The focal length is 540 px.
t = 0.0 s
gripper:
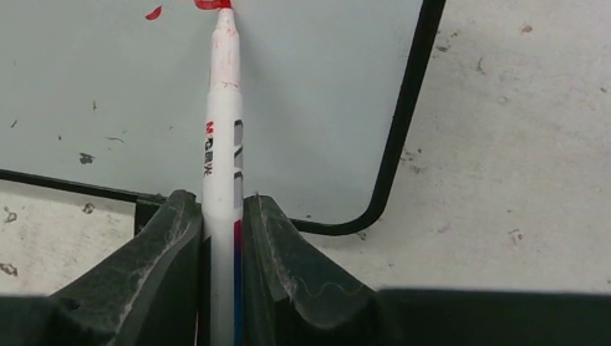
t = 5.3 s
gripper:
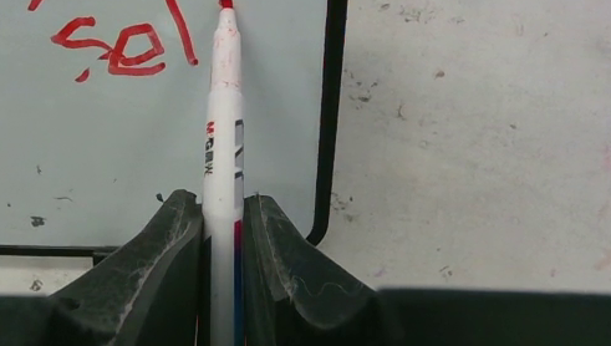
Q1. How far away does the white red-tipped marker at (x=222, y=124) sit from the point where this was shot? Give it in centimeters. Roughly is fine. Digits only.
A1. 13

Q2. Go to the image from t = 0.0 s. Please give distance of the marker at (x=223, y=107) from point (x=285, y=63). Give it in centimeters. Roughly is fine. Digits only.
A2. 4

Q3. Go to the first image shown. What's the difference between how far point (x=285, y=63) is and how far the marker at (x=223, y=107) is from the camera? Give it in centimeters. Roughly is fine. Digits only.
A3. 3

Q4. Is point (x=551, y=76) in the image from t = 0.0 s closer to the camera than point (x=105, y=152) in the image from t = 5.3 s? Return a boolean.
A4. false

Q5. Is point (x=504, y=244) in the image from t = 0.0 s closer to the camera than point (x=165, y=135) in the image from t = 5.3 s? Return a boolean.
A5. false

